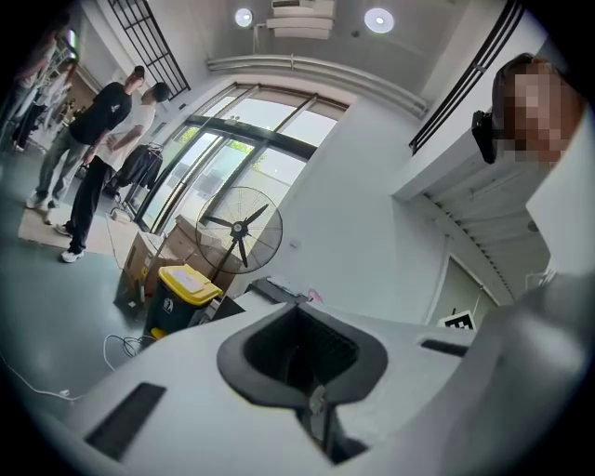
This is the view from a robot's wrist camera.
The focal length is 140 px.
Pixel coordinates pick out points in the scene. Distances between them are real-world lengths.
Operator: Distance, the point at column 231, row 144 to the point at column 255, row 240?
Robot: Roughly 2.25 m.
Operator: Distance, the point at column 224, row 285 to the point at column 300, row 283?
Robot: Roughly 1.23 m.
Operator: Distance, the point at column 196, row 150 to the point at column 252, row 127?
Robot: Roughly 1.24 m.
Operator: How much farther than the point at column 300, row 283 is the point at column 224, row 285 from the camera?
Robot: Roughly 0.48 m.
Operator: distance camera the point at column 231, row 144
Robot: Roughly 2.26 m.
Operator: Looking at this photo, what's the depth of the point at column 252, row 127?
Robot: Roughly 2.21 m.
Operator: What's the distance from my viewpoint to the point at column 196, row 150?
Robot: Roughly 2.24 m.
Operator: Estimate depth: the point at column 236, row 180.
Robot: Roughly 2.05 m.
